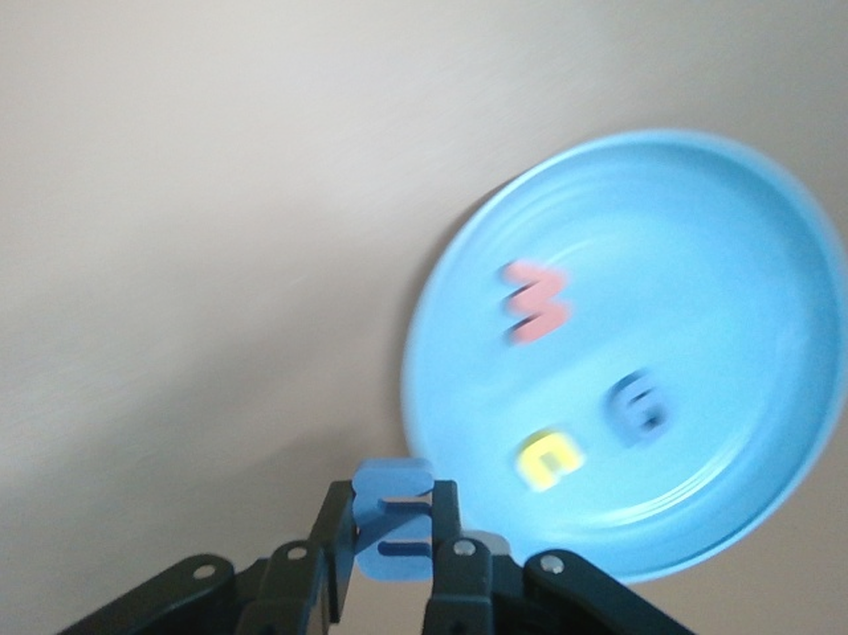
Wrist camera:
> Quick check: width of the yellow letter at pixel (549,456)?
About 2.8 cm
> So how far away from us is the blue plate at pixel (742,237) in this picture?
About 22.5 cm
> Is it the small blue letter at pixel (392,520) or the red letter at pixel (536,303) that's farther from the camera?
The red letter
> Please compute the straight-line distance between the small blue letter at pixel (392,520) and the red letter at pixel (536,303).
About 11.2 cm
